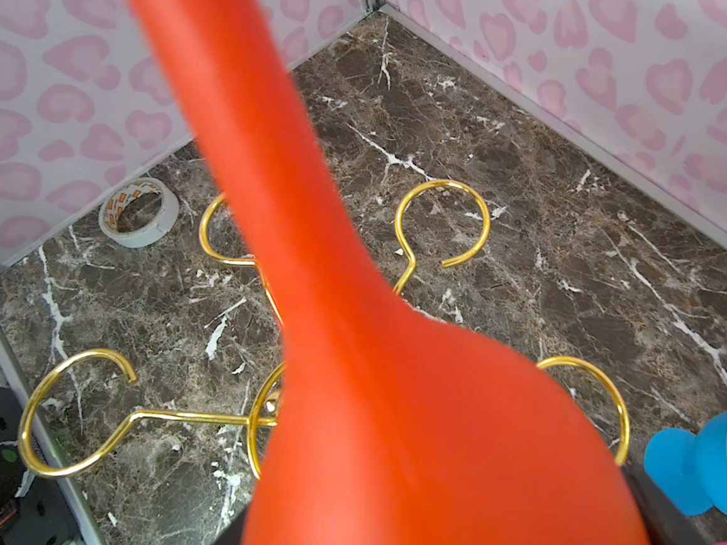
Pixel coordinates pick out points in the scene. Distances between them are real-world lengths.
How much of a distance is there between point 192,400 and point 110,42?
1.506 ft

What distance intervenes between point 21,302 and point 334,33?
24.26 inches

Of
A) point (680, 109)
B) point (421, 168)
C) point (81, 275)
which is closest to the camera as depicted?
point (680, 109)

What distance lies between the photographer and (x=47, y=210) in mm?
739

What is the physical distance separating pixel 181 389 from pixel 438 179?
39.7 centimetres

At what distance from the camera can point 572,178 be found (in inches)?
21.11

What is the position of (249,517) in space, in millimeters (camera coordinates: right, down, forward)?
(-16, 34, 69)

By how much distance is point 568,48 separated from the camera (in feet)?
1.664

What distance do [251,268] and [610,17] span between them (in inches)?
21.00

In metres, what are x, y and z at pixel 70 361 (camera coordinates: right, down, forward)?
(-0.330, 0.094, 0.585)

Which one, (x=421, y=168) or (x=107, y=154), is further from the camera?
(x=107, y=154)

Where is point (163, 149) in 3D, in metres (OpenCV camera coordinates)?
(-0.317, -0.194, 0.777)

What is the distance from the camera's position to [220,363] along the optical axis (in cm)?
55.2

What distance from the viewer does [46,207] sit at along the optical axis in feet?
2.414

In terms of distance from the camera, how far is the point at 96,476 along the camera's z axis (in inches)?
21.07

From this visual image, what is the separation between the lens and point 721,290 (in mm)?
432

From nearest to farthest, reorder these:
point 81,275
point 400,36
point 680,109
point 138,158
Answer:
point 680,109
point 81,275
point 400,36
point 138,158

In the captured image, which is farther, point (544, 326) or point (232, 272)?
point (232, 272)

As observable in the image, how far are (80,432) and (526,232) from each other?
564mm

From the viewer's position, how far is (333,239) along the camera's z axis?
0.155ft

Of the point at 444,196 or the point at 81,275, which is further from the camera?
the point at 81,275

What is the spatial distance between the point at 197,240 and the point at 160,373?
0.166 m

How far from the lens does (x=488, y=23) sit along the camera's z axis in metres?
0.601
